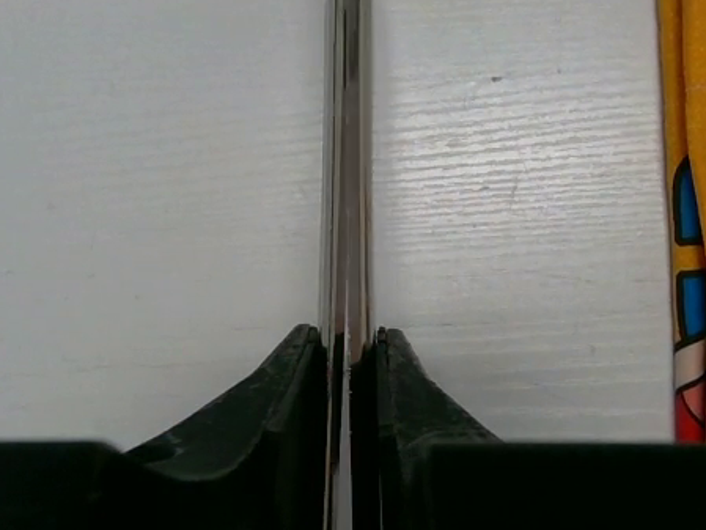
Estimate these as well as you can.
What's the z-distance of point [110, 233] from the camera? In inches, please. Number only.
7.7
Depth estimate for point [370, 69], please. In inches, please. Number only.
7.4
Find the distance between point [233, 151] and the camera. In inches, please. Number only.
7.6
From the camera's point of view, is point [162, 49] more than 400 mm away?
No.
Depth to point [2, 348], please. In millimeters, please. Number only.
200
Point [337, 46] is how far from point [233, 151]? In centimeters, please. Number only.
4.5
